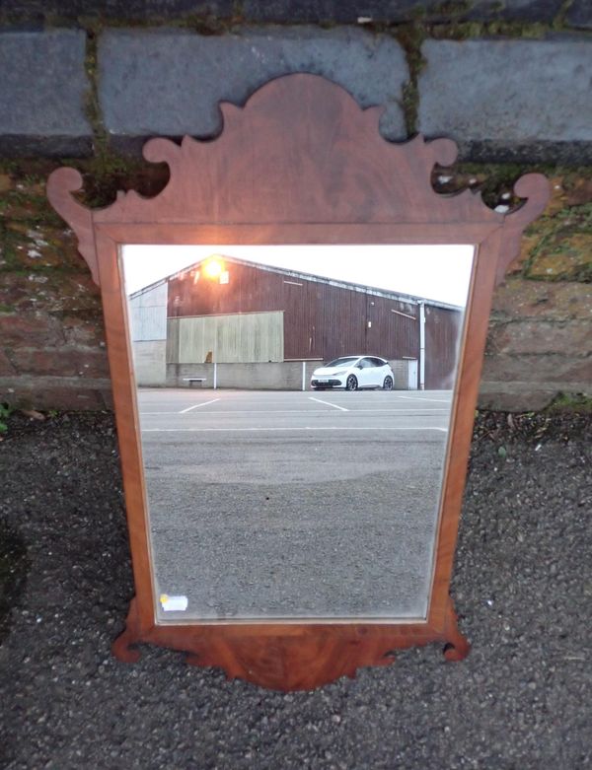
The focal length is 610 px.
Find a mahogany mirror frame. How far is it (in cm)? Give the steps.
Location: (294, 202)
Endpoints: (284, 690), (304, 74)
Apparent span = √((304 − 284)² + (690 − 74)²) = 616 px
Physical span ≈ 76.1 cm
Distance = focal length × physical span ÷ apparent span = 610 × 76.1 ÷ 616 = 75.4 cm
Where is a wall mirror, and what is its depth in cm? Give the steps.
Location: (295, 385)
Endpoints: (285, 686), (305, 75)
Apparent span = √((305 − 285)² + (686 − 75)²) = 611 px
Physical span ≈ 87.7 cm
Distance = focal length × physical span ÷ apparent span = 610 × 87.7 ÷ 611 = 87.6 cm
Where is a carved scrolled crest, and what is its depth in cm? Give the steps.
Location: (297, 173)
Endpoints: (52, 176), (542, 176)
Apparent span = 542 − 52 = 490 px
Physical span ≈ 58.8 cm
Distance = focal length × physical span ÷ apparent span = 610 × 58.8 ÷ 490 = 73.2 cm
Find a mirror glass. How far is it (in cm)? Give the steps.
Location: (295, 424)
Endpoints: (280, 616), (304, 246)
Apparent span = √((304 − 280)² + (616 − 246)²) = 371 px
Physical span ≈ 55.3 cm
Distance = focal length × physical span ÷ apparent span = 610 × 55.3 ÷ 371 = 90.9 cm
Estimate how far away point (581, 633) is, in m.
1.079
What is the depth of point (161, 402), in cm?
88.0
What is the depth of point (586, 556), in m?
1.171
